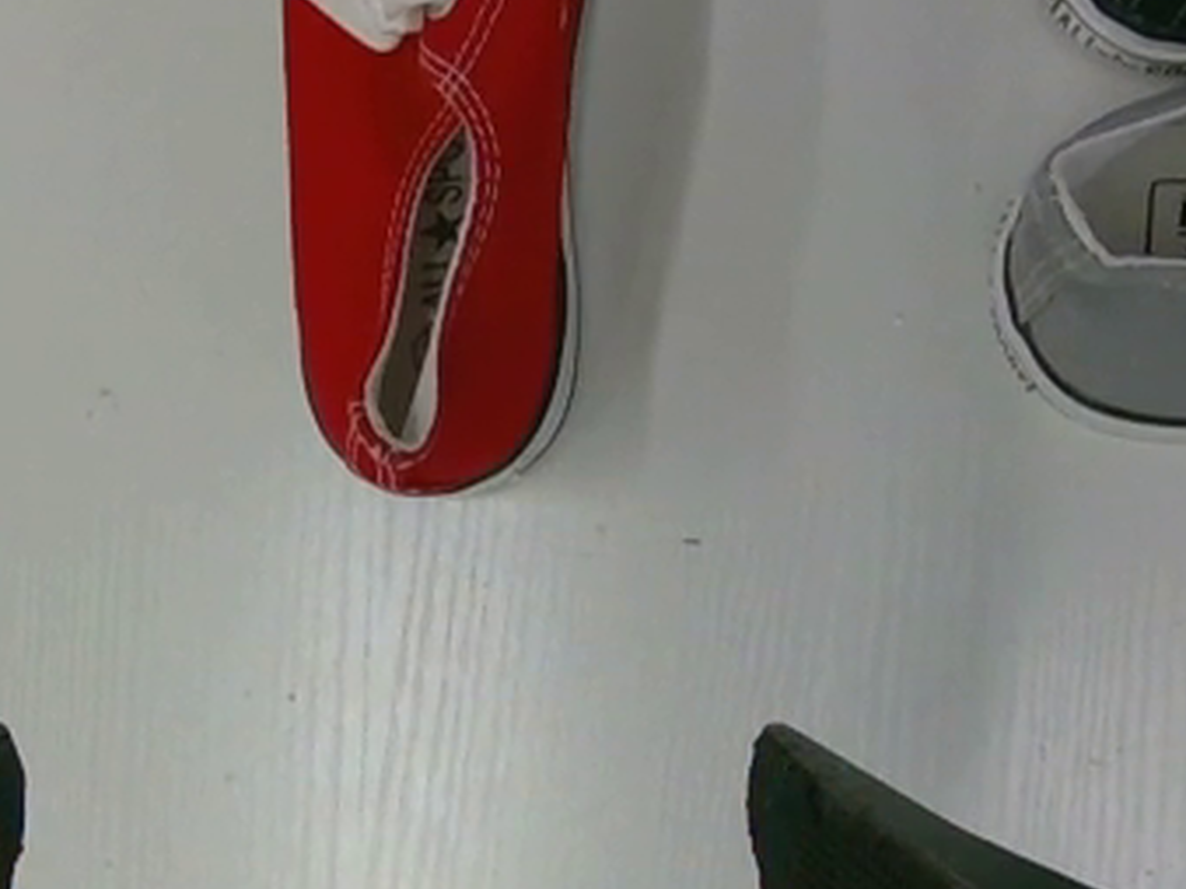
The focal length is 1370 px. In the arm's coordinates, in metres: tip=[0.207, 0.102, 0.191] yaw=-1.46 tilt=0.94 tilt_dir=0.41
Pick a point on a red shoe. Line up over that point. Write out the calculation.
Red shoe: at (453, 106)
Going straight down, the gripper lands at: (680, 664)
Gap right in the picture ~ -0.033 m
Gap up in the picture ~ 0.114 m
Picture right, in the arm's axes = (cos(yaw), sin(yaw)) = (cos(-1.46), sin(-1.46)) = (0.111, -0.994)
Picture up, in the arm's axes = (-sin(yaw), cos(yaw)) = (0.994, 0.111)
Move = gap right * picture right + gap up * picture up = -0.033 * (0.111, -0.994) + 0.114 * (0.994, 0.111) = (0.110, 0.045) m
Target = tip + move = (0.207, 0.102) + (0.110, 0.045) = (0.317, 0.147) m
Length of the move = sqrt(0.110**2 + 0.045**2) = 0.119 m
Lined up before moving (within 0.02 m)? 0.119 >= 0.02, so no
